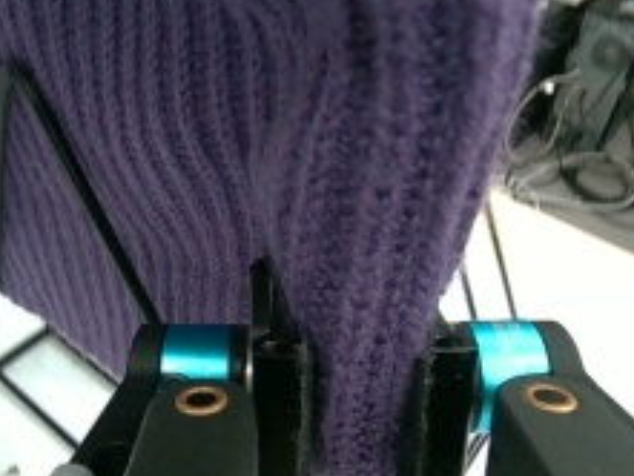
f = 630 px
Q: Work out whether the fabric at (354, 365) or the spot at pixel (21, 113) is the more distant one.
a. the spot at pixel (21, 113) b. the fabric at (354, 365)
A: a
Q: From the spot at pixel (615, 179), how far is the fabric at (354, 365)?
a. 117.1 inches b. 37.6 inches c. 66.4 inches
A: c
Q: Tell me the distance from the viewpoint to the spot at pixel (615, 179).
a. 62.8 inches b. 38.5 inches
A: a
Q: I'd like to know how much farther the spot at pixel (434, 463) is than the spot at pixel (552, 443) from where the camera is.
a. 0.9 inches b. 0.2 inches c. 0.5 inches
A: a
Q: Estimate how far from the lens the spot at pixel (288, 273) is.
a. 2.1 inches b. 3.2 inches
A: b
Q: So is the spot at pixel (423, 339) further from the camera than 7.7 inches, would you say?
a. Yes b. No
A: b
